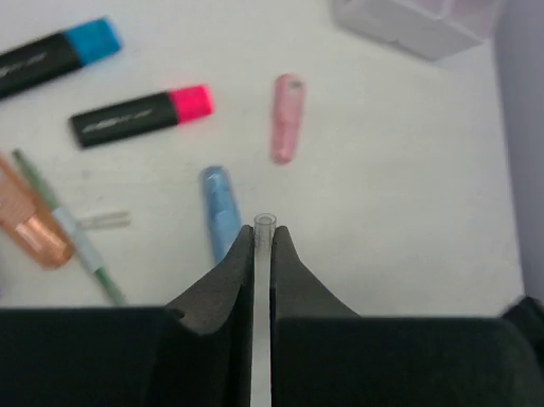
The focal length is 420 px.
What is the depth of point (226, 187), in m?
0.336
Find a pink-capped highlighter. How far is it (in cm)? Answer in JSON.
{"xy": [141, 114], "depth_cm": 30.0}
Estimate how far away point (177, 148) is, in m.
0.328
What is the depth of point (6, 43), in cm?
26.9
